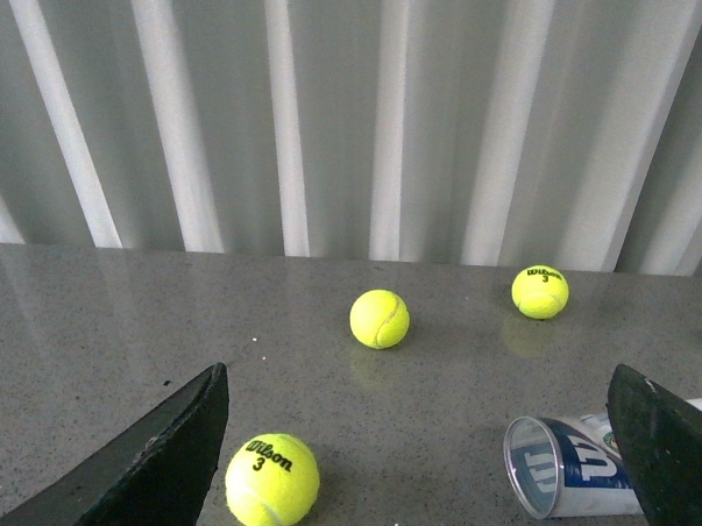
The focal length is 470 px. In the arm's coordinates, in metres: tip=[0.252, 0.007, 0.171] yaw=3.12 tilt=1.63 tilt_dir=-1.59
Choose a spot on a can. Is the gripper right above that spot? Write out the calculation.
Can: at (572, 467)
Spot straight below the gripper: below the picture
Gap right in the picture ≈ 0.134 m
Gap up in the picture ≈ 0.147 m
Picture right, in the arm's axes = (cos(yaw), sin(yaw)) = (cos(3.12), sin(3.12)) = (-1.000, 0.022)
Picture up, in the arm's axes = (-sin(yaw), cos(yaw)) = (-0.022, -1.000)
Move = gap right · picture right + gap up · picture up = 0.134 · (-1.000, 0.022) + 0.147 · (-0.022, -1.000) = (-0.137, -0.144) m
Target = tip + move = (0.252, 0.007) + (-0.137, -0.144) = (0.115, -0.137) m
Length of the move = √((-0.137)² + (-0.144)²) = 0.199 m
Lined up (within 0.02 m)? 0.199 ≥ 0.02, so no
